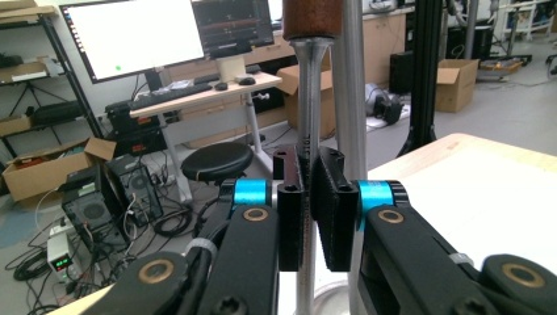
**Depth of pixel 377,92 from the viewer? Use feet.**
8.3

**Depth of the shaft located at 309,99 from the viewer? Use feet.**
0.3

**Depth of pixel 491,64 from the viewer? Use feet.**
11.3

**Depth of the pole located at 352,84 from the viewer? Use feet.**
0.5

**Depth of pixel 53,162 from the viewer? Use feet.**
6.7

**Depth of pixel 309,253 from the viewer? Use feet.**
0.3

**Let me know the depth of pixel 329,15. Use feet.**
0.3

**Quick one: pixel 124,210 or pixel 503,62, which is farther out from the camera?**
pixel 503,62

